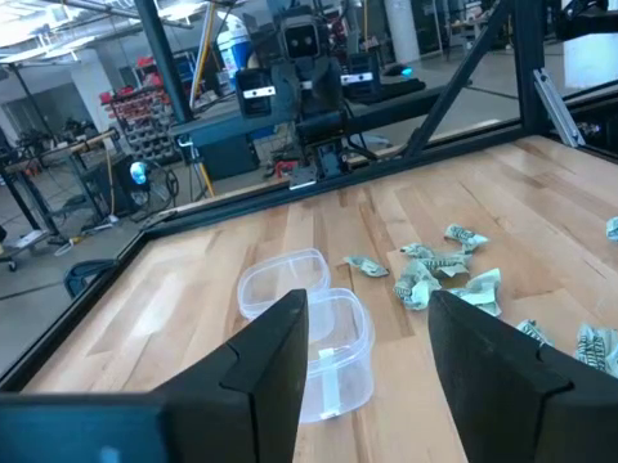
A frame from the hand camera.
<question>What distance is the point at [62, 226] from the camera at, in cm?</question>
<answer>about 358.7 centimetres</answer>
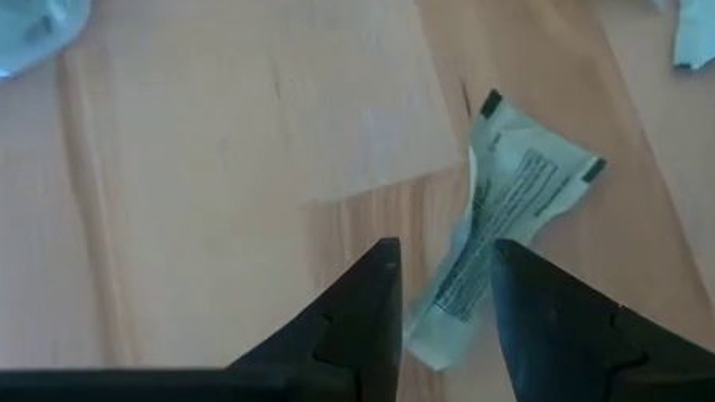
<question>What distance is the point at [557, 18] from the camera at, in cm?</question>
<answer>about 12.6 centimetres</answer>
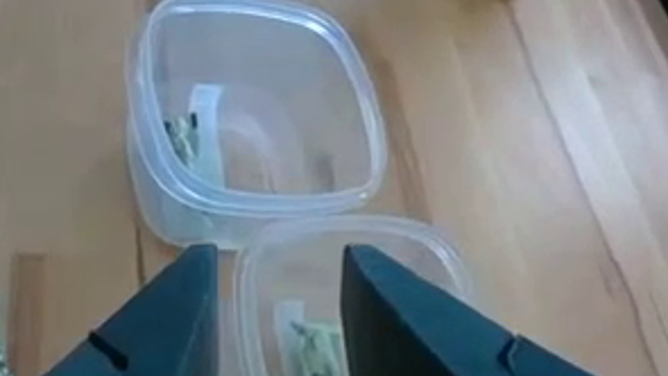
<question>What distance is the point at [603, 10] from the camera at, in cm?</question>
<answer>about 47.7 centimetres</answer>
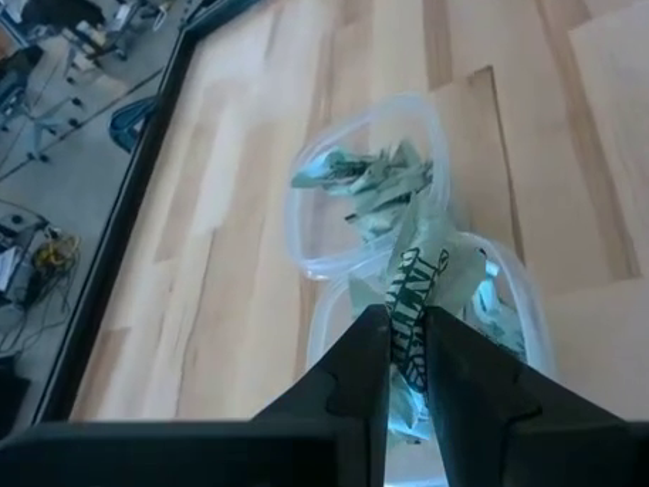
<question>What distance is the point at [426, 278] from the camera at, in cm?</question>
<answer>about 11.1 centimetres</answer>
